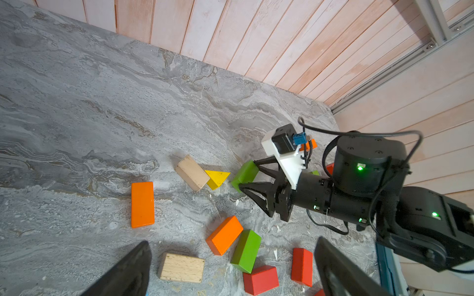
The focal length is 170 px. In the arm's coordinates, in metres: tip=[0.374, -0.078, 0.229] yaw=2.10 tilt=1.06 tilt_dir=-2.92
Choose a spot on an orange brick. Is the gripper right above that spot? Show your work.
Orange brick: pixel (224, 235)
Going straight down, the gripper lands at: (167, 249)
Offset right in the image ≈ 0.084 m
Offset up in the image ≈ 0.019 m
Image right, in the arm's axes = (cos(yaw), sin(yaw)) = (cos(2.10), sin(2.10)) = (-0.505, 0.863)
Image up, in the arm's axes = (-sin(yaw), cos(yaw)) = (-0.863, -0.505)
Move = offset right × image right + offset up × image up = 0.084 × (-0.505, 0.863) + 0.019 × (-0.863, -0.505) = (-0.059, 0.063) m
Goal = tip + move = (0.374, -0.078) + (-0.059, 0.063) = (0.315, -0.015) m
Length of the move = √((-0.059)² + 0.063²) = 0.086 m
Lined up (within 0.02 m)? 0.086 ≥ 0.02, so no
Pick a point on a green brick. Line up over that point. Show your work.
Green brick: pixel (244, 257)
Going straight down, the gripper lands at: (167, 249)
Offset right in the image ≈ 0.124 m
Offset up in the image ≈ -0.010 m
Image right, in the arm's axes = (cos(yaw), sin(yaw)) = (cos(2.10), sin(2.10)) = (-0.505, 0.863)
Image up, in the arm's axes = (-sin(yaw), cos(yaw)) = (-0.863, -0.505)
Move = offset right × image right + offset up × image up = 0.124 × (-0.505, 0.863) + (-0.010) × (-0.863, -0.505) = (-0.054, 0.112) m
Goal = tip + move = (0.374, -0.078) + (-0.054, 0.112) = (0.320, 0.034) m
Length of the move = √((-0.054)² + 0.112²) = 0.124 m
Already lined up (within 0.02 m)? 0.124 ≥ 0.02, so no
